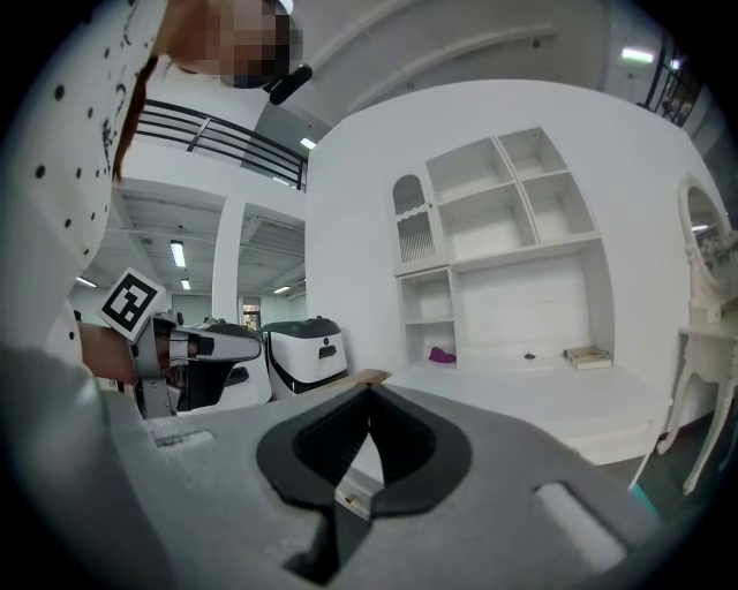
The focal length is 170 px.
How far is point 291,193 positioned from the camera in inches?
77.54

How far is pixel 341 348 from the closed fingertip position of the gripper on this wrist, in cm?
125.2

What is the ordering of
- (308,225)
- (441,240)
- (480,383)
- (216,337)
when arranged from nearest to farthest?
(216,337) → (480,383) → (441,240) → (308,225)

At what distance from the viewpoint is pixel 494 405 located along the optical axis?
15.82 inches

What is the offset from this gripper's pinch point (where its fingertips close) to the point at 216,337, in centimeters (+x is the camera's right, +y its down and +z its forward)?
(-16.5, -0.6, 4.6)

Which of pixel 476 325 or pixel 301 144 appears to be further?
pixel 301 144

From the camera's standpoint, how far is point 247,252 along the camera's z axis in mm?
3031

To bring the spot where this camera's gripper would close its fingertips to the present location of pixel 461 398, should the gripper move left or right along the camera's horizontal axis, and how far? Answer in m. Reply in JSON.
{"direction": "right", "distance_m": 0.303}

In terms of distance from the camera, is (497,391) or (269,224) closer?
(497,391)

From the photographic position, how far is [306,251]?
2013 millimetres

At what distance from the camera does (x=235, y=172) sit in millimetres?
1423

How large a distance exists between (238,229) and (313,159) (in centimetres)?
165.3

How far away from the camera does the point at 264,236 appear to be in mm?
2585

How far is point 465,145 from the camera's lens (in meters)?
0.693

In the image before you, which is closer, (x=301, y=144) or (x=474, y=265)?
(x=474, y=265)

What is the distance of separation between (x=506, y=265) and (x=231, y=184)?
2530 mm

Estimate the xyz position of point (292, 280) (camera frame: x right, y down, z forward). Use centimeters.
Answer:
(-246.7, -43.5, 515.1)

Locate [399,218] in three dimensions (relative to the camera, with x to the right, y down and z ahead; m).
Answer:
(0.157, -0.426, 0.921)

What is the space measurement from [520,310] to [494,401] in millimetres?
554

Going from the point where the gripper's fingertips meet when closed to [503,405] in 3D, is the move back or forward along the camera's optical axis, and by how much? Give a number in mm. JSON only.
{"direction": "forward", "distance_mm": 279}

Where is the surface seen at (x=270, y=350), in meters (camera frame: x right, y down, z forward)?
(-0.681, 0.381, 1.050)

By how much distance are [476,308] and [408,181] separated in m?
0.815

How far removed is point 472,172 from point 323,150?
2177 millimetres

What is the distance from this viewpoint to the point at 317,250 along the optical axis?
1841 millimetres

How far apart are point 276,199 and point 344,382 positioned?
2.099 meters

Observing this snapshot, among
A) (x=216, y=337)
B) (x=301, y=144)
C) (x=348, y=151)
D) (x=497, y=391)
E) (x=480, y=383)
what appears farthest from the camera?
(x=301, y=144)

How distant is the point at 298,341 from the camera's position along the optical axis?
3.333 ft
